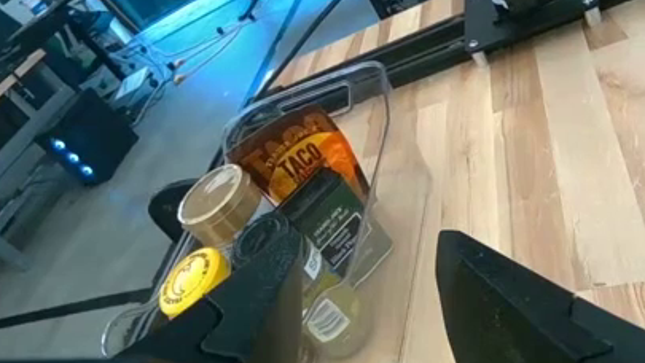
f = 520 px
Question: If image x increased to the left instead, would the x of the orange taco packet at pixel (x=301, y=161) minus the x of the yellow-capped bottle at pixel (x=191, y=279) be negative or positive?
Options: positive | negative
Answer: negative

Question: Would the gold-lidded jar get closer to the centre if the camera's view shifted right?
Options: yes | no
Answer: no

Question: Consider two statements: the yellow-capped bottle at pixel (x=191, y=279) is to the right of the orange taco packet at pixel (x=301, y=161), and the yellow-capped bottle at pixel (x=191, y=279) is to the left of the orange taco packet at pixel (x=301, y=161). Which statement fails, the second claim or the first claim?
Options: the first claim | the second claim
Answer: the first claim

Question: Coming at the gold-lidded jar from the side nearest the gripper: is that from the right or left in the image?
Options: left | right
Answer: right

